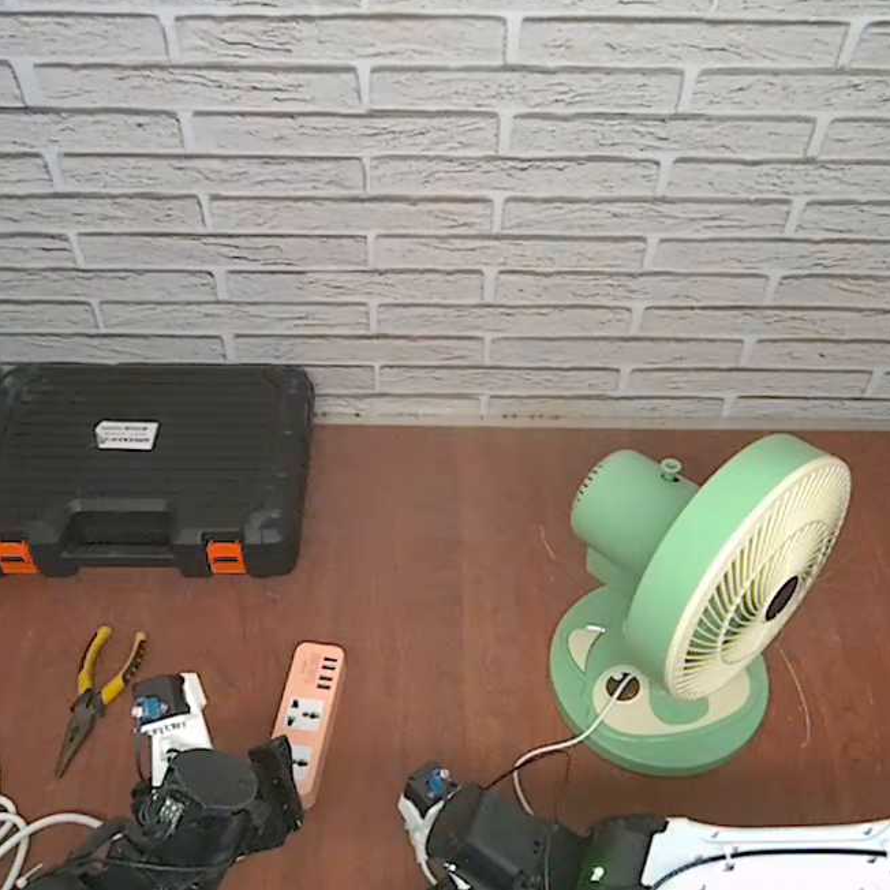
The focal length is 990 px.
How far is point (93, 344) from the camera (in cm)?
118.4
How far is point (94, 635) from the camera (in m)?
1.015
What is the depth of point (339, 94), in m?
0.942
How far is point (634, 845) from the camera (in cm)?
61.6
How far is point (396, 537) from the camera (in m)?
1.117
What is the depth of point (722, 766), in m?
0.944
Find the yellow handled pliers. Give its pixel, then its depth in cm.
(81, 720), 96.2 cm
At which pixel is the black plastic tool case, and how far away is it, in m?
(94, 463), 1.095 m
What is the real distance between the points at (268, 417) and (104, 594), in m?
0.268
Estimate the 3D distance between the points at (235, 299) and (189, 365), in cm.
11.9
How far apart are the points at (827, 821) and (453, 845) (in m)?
0.449
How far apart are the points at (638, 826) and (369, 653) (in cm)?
44.9
